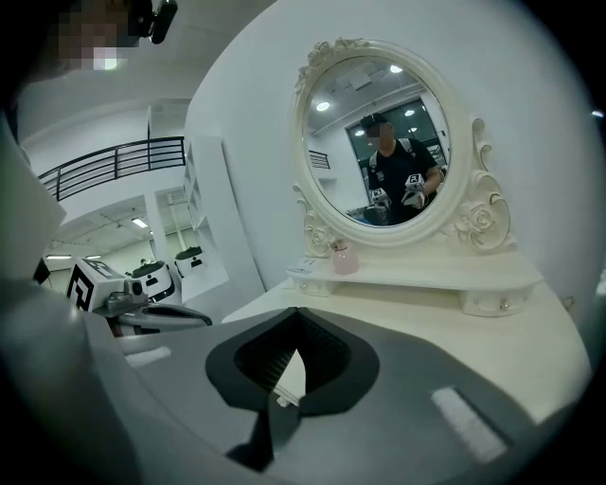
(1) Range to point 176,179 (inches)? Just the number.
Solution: 84.0
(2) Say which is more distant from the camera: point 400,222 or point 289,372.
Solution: point 400,222
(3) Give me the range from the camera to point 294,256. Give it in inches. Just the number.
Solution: 29.7
